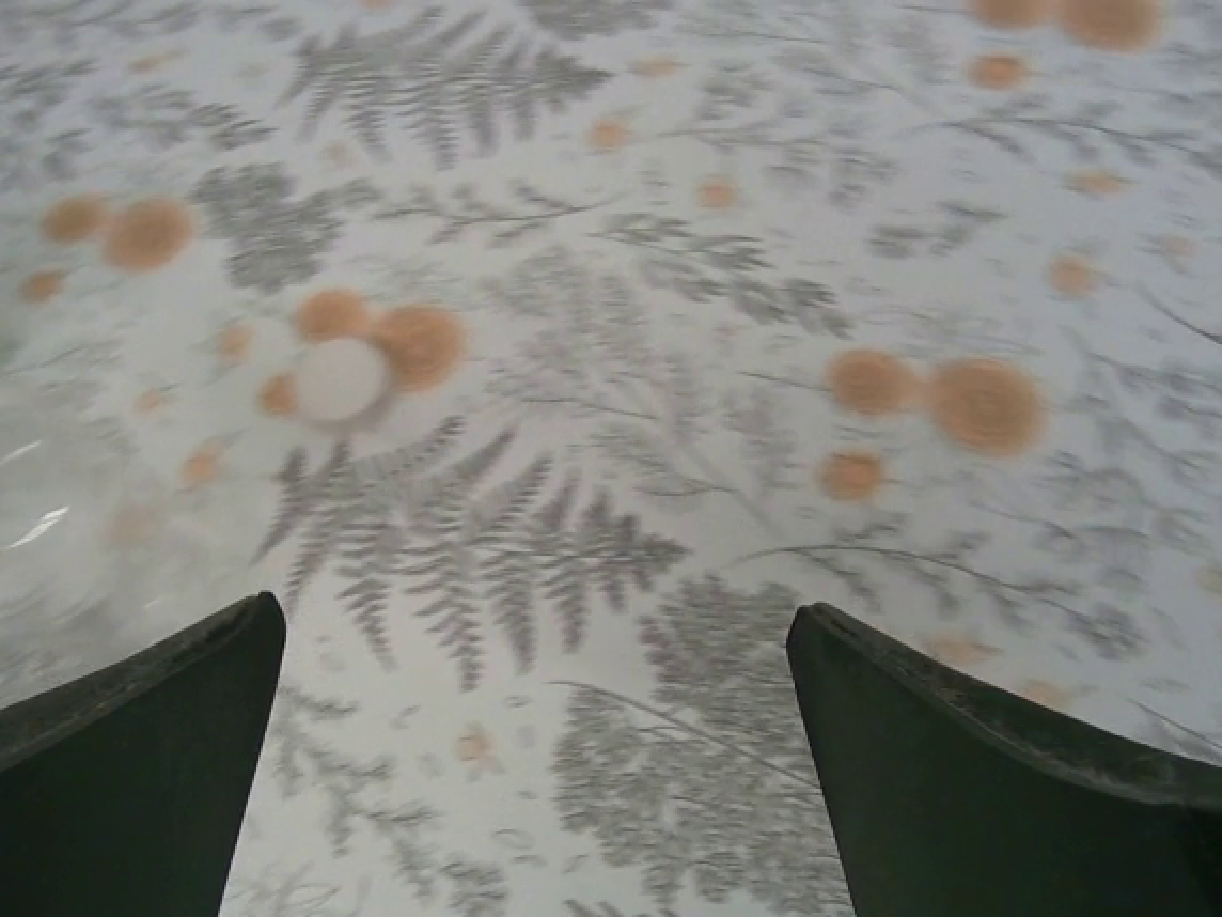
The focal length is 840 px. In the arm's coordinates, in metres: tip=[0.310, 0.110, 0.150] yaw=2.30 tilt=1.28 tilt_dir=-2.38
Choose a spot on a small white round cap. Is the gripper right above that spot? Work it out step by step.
Small white round cap: pixel (340, 379)
Where the gripper would land: (591, 735)
Offset right in the image: about -0.093 m
Offset up in the image: about 0.134 m
Image right, in the arm's axes = (cos(yaw), sin(yaw)) = (cos(2.30), sin(2.30)) = (-0.666, 0.746)
Image up, in the arm's axes = (-sin(yaw), cos(yaw)) = (-0.746, -0.666)
Move = offset right * image right + offset up * image up = -0.093 * (-0.666, 0.746) + 0.134 * (-0.746, -0.666) = (-0.038, -0.159) m
Target = tip + move = (0.310, 0.110) + (-0.038, -0.159) = (0.272, -0.049) m
Distance to move = sqrt((-0.038)^2 + (-0.159)^2) = 0.163 m
Lined up (within 0.02 m)? 0.163 >= 0.02, so no
